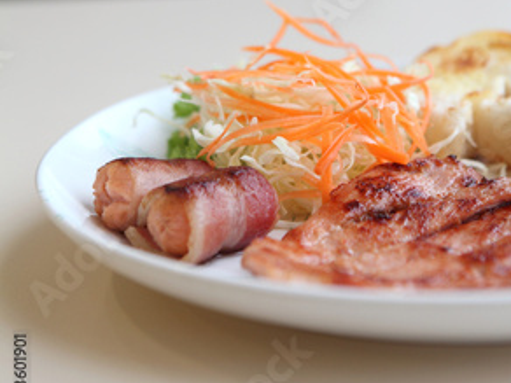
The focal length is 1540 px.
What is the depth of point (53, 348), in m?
0.449
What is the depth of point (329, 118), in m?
0.526
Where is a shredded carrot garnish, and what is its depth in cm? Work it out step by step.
Location: (308, 111)
Endpoints: (177, 88), (429, 114)
Size in the image = √((429 - 177)² + (114 - 88)²) = 253 px
True size ≈ 8.9 cm
Distance from the camera = focal length · true size / size in the image = 1540 · 8.9 / 253 = 54.2 cm
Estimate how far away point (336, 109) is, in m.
0.541
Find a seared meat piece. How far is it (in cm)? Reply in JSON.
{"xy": [412, 229], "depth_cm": 45.5}
